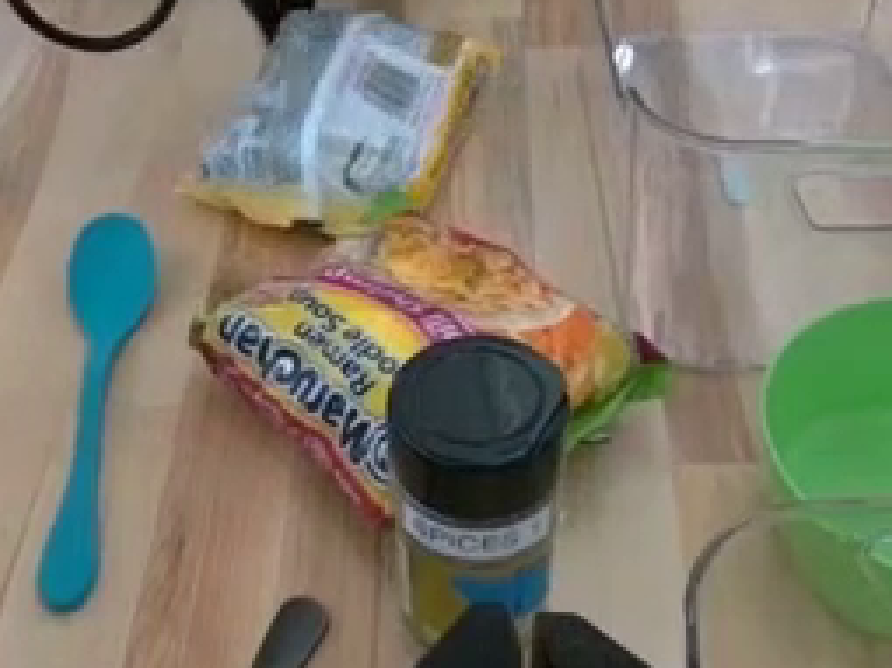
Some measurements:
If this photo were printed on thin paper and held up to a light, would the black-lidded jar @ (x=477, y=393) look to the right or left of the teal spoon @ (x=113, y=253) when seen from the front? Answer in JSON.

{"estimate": "right"}

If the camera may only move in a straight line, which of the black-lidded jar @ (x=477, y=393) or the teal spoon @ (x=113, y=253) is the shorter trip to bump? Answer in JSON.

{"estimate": "the black-lidded jar"}

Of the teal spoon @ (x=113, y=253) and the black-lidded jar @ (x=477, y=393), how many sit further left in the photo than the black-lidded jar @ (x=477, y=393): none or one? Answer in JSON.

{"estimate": "one"}

